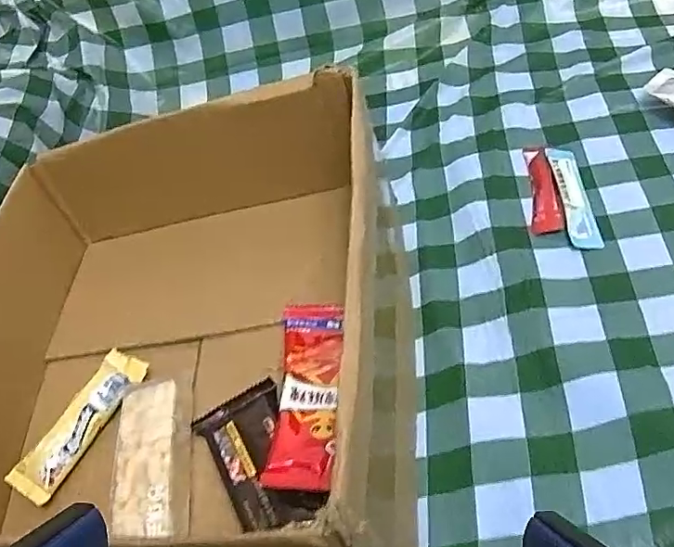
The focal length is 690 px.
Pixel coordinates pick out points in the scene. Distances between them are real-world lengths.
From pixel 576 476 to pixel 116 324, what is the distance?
0.35 meters

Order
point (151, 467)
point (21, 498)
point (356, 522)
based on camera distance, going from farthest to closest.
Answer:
point (21, 498) → point (151, 467) → point (356, 522)

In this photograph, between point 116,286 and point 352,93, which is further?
point 116,286

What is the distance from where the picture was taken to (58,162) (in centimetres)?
53.5

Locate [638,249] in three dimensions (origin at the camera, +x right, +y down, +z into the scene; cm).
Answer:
(20.6, -2.0, 44.6)

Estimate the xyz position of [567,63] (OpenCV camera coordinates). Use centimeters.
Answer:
(21.7, -20.3, 61.4)

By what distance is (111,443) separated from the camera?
430 mm

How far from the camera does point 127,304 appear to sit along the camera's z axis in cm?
52.5

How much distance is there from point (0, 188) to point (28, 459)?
0.962 feet

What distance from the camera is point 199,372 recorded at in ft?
1.50

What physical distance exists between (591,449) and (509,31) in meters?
0.47

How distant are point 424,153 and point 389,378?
0.29m

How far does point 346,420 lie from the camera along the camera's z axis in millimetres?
272

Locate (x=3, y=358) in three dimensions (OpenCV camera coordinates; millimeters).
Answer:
(-241, 57, 459)

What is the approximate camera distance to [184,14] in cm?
74.4

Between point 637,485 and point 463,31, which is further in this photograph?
point 463,31

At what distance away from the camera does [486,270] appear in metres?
0.48

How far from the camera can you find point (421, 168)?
579 mm

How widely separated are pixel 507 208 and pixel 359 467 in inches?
11.51

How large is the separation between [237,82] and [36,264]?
0.34 meters

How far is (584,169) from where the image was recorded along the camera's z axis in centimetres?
51.7

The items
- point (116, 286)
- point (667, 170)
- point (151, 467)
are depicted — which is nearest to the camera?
point (151, 467)

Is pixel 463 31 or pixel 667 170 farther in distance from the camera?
pixel 463 31
